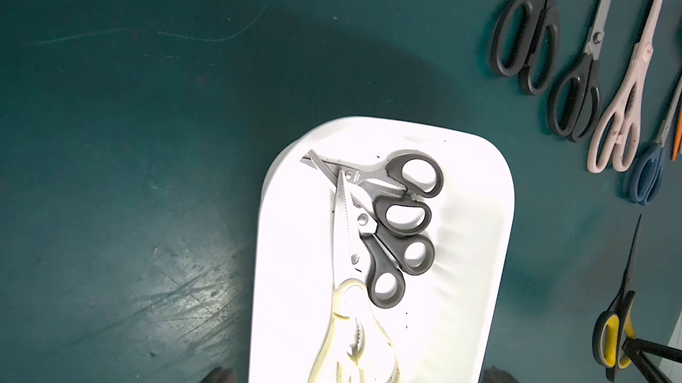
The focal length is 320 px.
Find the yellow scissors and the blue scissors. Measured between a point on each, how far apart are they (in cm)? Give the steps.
Yellow scissors: at (613, 329), depth ≈ 35.0 cm
Blue scissors: at (644, 182), depth ≈ 38.4 cm
Difference across the image ≈ 16.9 cm
Depth difference = 38.4 − 35.0 = 3.4 cm
Distance = √(difference across the image² + depth difference²) = √(16.9² + 3.4²) = 17.2 cm
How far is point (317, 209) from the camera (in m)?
0.213
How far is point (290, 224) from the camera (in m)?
0.208
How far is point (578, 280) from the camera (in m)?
0.385
